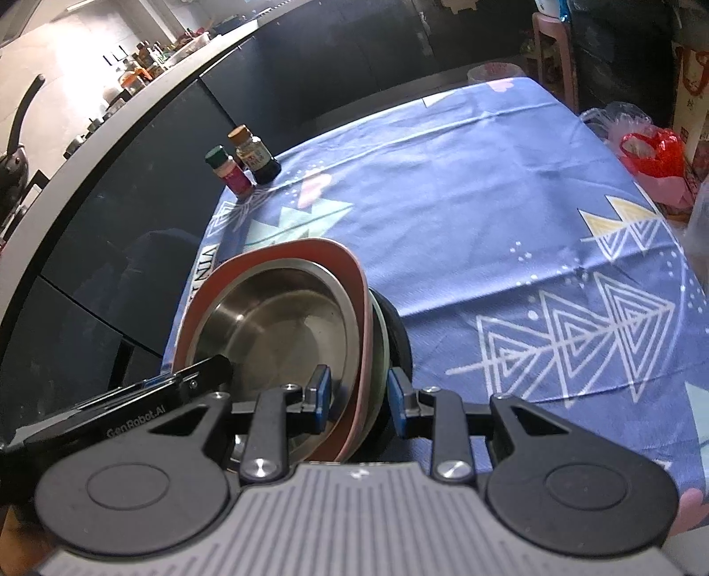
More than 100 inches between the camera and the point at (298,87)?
No

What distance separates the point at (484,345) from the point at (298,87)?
68.5 inches

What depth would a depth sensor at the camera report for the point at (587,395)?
6.9 inches

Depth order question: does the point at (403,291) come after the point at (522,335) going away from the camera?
Yes

